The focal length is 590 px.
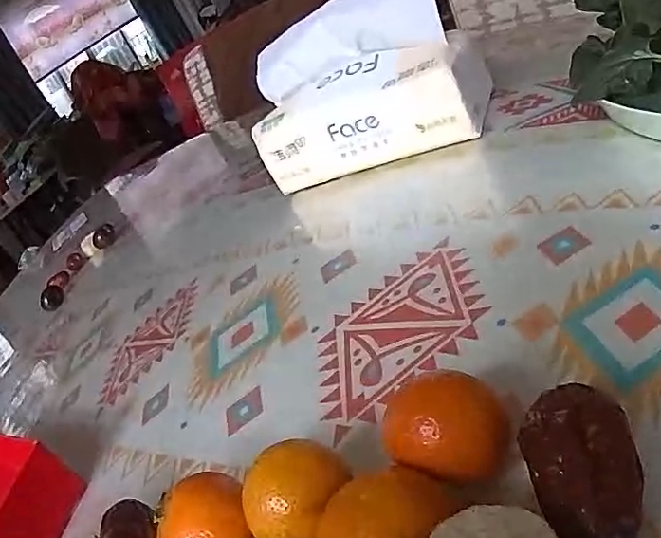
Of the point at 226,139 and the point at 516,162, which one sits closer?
the point at 516,162

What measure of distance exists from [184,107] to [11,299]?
224.5 cm

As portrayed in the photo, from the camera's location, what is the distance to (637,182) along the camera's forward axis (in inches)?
8.81

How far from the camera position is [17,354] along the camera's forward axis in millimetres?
518

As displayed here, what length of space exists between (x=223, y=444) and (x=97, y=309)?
278 millimetres

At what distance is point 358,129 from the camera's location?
345 mm

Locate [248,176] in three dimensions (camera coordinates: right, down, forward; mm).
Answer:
(-72, -81, 499)

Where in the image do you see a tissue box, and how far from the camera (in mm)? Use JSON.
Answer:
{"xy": [367, 126], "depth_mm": 342}

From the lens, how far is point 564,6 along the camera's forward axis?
688 millimetres

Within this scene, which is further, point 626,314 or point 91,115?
point 91,115

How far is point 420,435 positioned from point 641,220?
0.133 meters

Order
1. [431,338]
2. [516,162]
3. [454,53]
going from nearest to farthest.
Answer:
[431,338]
[516,162]
[454,53]

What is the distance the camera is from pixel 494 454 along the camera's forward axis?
0.131 m

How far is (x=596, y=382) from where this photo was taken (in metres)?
0.152

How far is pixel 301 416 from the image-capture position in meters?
0.208

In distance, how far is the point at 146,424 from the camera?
0.875 feet

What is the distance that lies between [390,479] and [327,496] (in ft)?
0.070

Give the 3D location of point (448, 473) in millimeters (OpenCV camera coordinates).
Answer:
(28, 49, 131)
